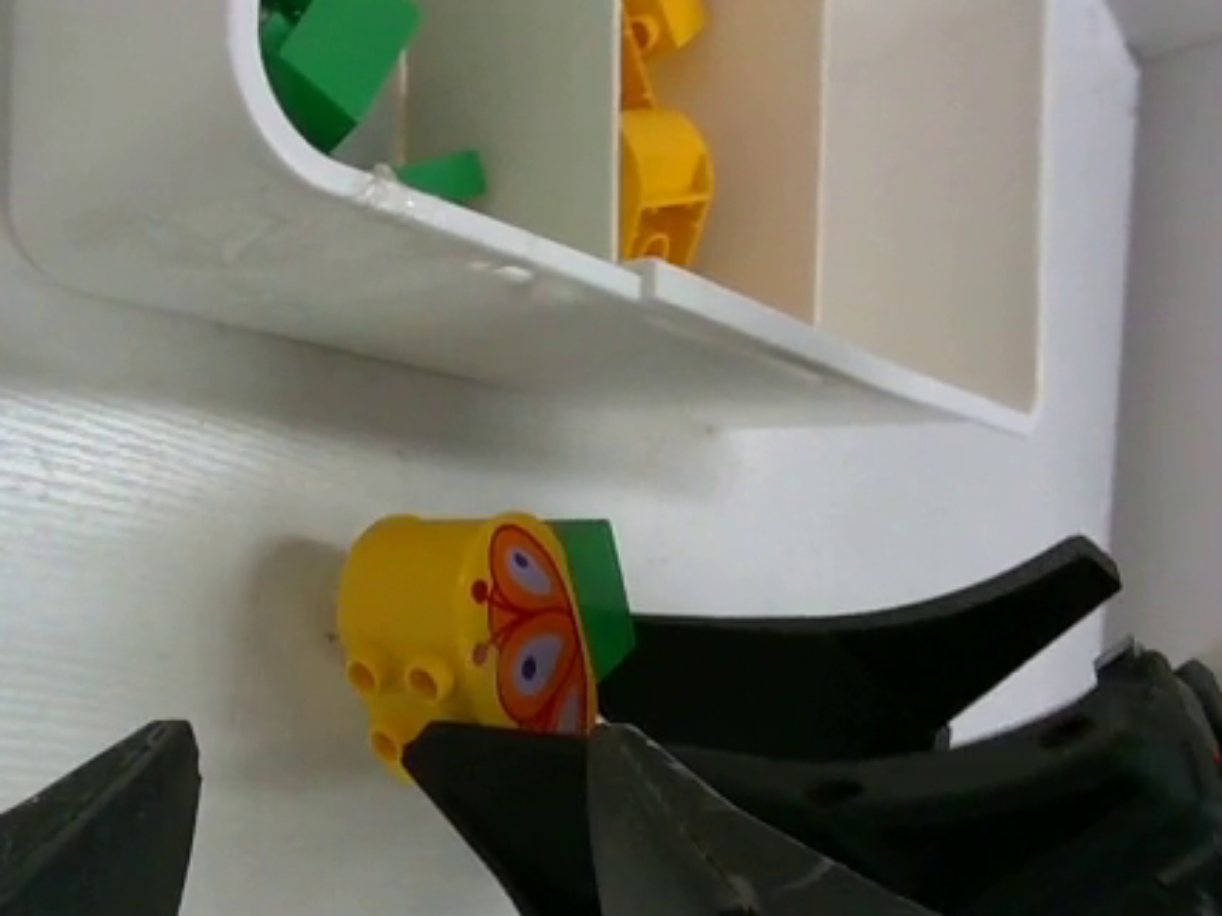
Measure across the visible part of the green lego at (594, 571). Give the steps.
Physical span ≈ 3.2 cm
Edges: (580, 523), (620, 659)
Span in pixels = √((620 − 580)² + (659 − 523)²) = 142 px
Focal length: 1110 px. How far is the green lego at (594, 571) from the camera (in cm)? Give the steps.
Depth = focal length × physical span / span in pixels = 1110 × 3.2 / 142 = 25.0 cm
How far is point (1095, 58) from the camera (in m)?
0.673
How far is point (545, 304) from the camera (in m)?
0.191
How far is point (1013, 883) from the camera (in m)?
0.151
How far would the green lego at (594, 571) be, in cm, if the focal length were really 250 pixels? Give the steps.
Depth = focal length × physical span / span in pixels = 250 × 3.2 / 142 = 5.6 cm
